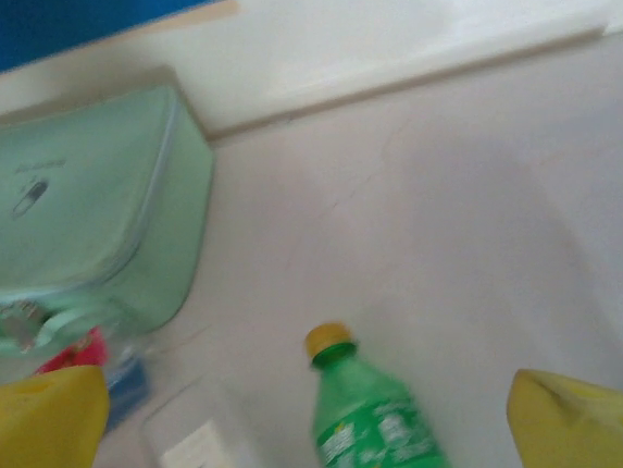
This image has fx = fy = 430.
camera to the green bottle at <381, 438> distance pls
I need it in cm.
20.6
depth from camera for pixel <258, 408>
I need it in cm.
29.0
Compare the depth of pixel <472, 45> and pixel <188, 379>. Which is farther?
pixel <472, 45>
